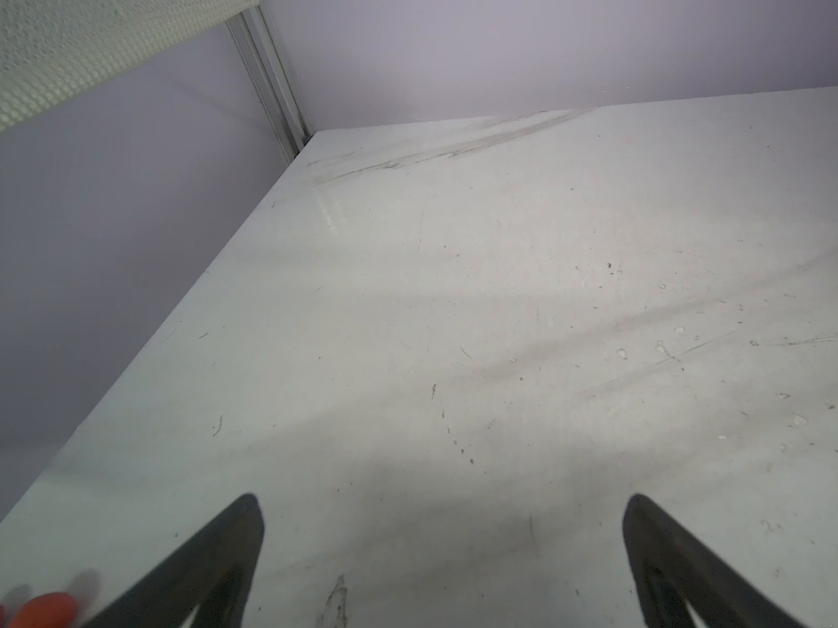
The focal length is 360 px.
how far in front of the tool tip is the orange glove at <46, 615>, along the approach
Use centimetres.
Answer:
About 1.3 cm.
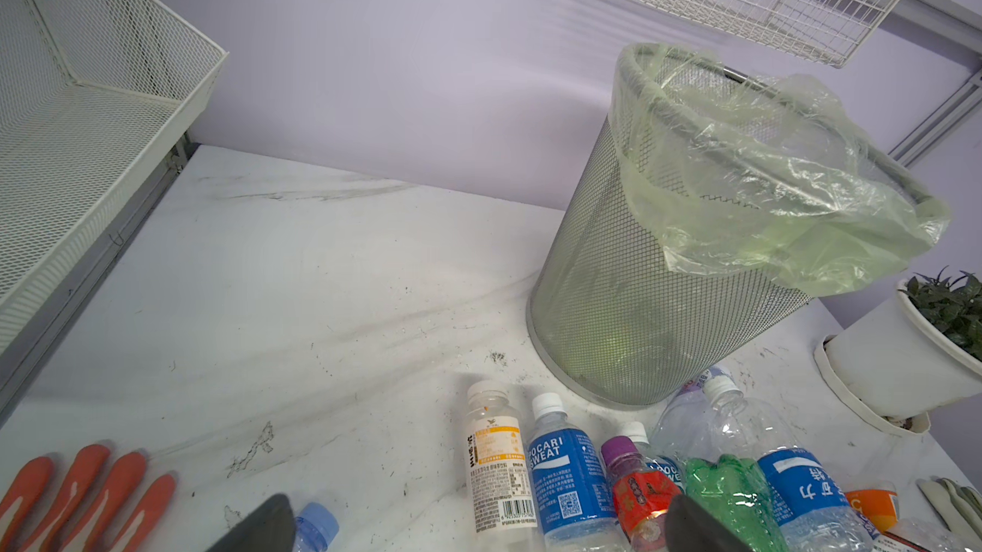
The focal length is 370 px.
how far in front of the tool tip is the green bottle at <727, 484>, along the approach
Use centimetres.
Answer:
About 14.5 cm.
